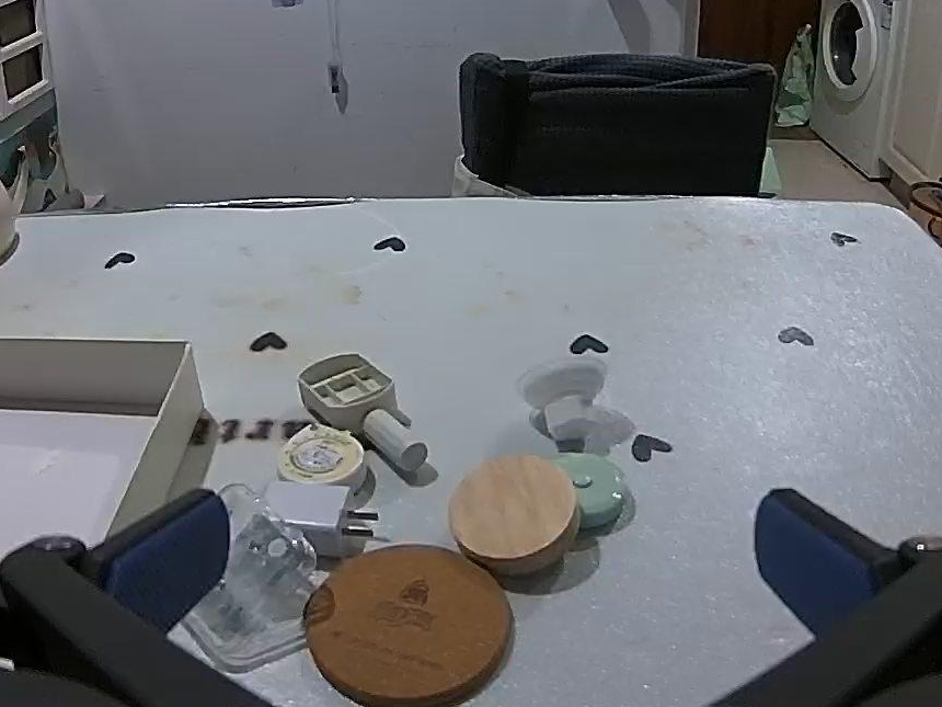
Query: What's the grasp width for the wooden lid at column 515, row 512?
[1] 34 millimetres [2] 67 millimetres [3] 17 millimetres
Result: [2] 67 millimetres
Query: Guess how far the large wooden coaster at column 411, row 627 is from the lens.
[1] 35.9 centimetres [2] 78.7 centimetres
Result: [1] 35.9 centimetres
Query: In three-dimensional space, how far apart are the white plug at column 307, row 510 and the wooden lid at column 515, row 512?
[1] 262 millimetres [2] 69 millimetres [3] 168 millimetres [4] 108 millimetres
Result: [4] 108 millimetres
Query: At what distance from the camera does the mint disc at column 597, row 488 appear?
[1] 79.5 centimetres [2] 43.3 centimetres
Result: [2] 43.3 centimetres
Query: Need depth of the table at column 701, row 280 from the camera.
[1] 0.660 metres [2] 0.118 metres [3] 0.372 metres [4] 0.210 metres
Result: [1] 0.660 metres
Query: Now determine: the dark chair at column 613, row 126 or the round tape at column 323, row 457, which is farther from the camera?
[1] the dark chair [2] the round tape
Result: [1] the dark chair
